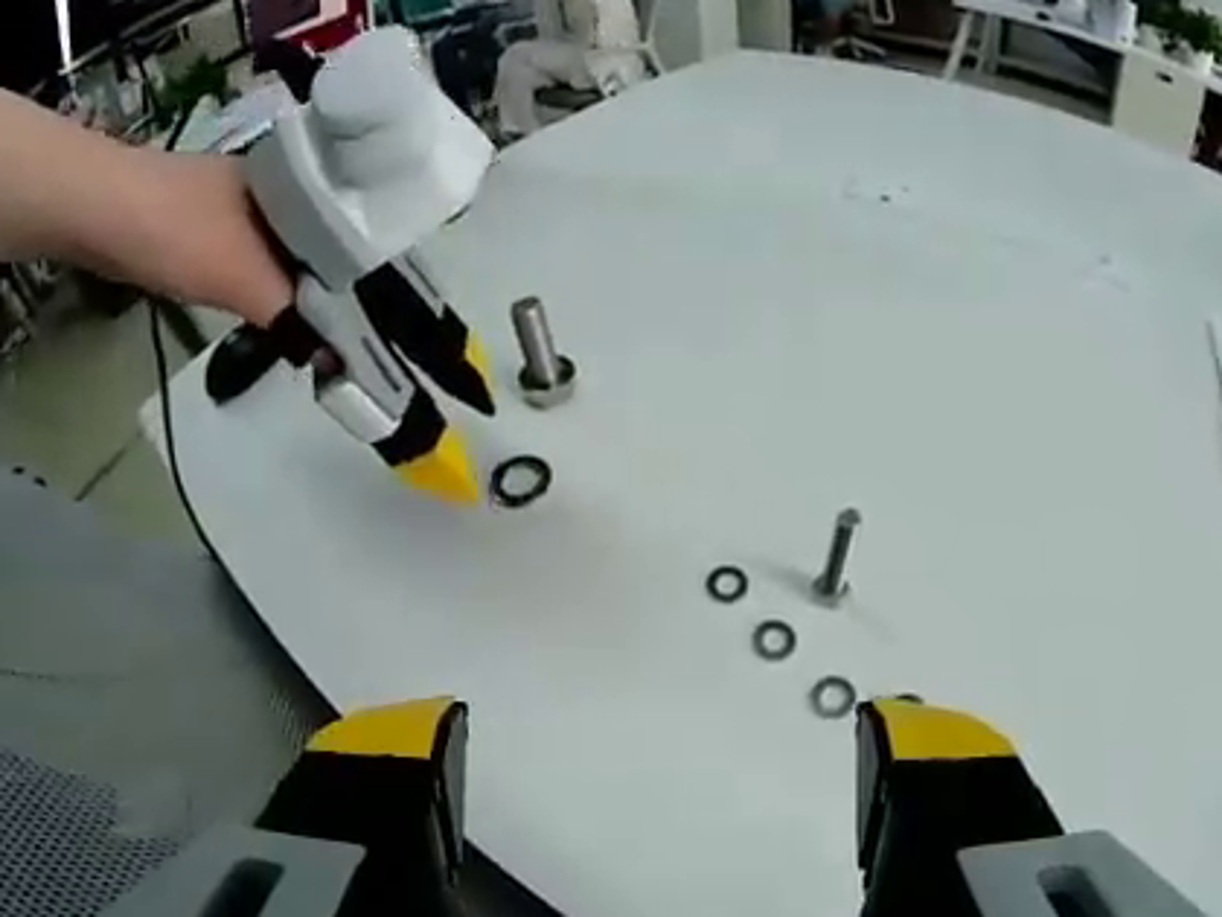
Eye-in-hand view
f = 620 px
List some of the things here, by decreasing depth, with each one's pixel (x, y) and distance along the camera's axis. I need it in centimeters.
1. metal bolt: [545, 376]; 36.3 cm
2. black rubber ring: [507, 496]; 32.8 cm
3. black rubber ring: [728, 583]; 27.5 cm
4. black rubber ring: [772, 638]; 25.3 cm
5. metal bolt: [830, 583]; 25.2 cm

